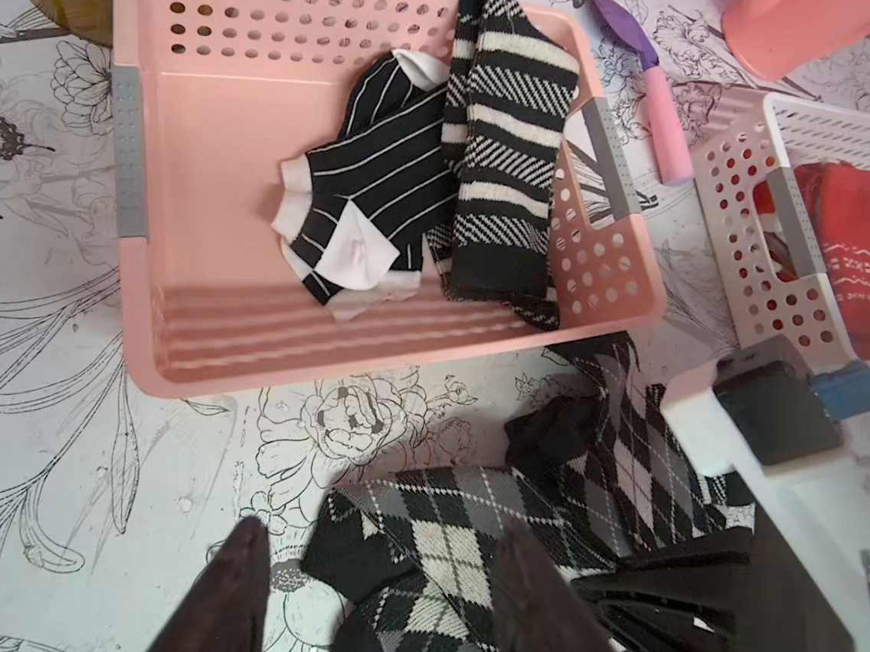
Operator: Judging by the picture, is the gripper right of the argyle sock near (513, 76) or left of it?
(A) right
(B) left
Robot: (B)
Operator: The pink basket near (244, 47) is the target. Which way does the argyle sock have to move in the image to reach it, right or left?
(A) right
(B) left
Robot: (B)
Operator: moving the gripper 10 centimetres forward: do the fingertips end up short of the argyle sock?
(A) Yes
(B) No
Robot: (A)
